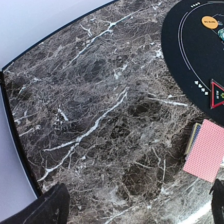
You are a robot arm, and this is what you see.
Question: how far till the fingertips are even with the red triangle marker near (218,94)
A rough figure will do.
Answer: The red triangle marker near (218,94): 28 cm.

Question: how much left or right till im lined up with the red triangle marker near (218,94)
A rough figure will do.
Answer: Close to 18 cm to the right.

